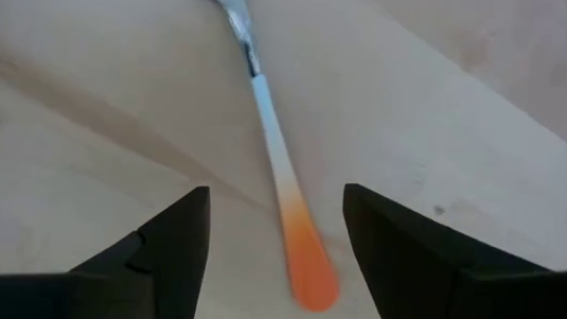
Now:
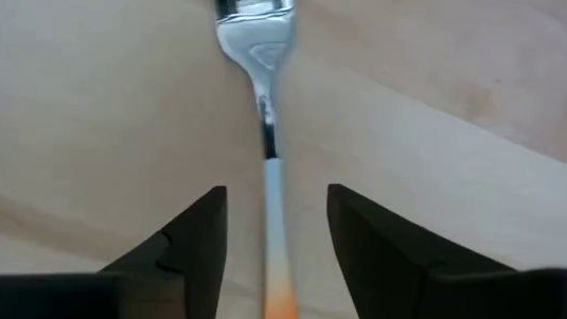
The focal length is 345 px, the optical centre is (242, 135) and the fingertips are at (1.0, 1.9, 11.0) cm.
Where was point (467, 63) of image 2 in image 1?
[469, 12]
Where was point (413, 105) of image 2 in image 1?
[413, 44]
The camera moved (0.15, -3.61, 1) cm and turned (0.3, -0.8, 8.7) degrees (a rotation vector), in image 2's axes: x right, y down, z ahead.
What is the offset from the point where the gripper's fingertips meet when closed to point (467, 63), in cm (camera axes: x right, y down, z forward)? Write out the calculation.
In image 1: (469, 12)
Lens distortion: small
Corrected for the turn = (469, 12) rotated by (-0.3, 0.8, -8.7) degrees = (454, -21)
Parallax in y = -21 - 63 = -84 px
Pixels from centre = -21 - 135 = -156 px
Depth = (focal length · move down - pixels from centre · move ahead) / parallax = (345 · (-3.61) - (-156) · 1) / (-84) = (-1245.45 - (-156)) / (-84) = -1089.45 / (-84) = 13.0 cm
Right of the camera = (x - centre x) · depth / focal length = (467 - 242) · 13.0 / 345 = 8.5 cm
Down from the camera = (y - centre y) · depth / focal length = (63 - 135) · 13.0 / 345 = -2.7 cm
From the fingertips = (right, down, depth) - fingertips = (8.5, -2.7, 13.0) - (1.0, 1.9, 11.0) = (7.5, -4.6, 2.0) cm
Is that point where the fingertips would close? no
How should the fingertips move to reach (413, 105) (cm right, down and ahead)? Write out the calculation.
In image 1: (413, 44)
Lens distortion: small
Corrected for the turn = (413, 44) rotated by (-0.3, 0.8, -8.7) degrees = (403, 20)
Parallax in y = 20 - 105 = -85 px
Pixels from centre = 20 - 135 = -115 px
Depth = (focal length · move down - pixels from centre · move ahead) / parallax = (345 · (-3.61) - (-115) · 1) / (-85) = (-1245.45 - (-115)) / (-85) = -1130.45 / (-85) = 13.3 cm
Right of the camera = (x - centre x) · depth / focal length = (413 - 242) · 13.3 / 345 = 6.6 cm
Down from the camera = (y - centre y) · depth / focal length = (105 - 135) · 13.3 / 345 = -1.2 cm
From the fingertips = (right, down, depth) - fingertips = (6.6, -1.2, 13.3) - (1.0, 1.9, 11.0) = (5.6, -3.1, 2.3) cm
Is that point where the fingertips would close? no
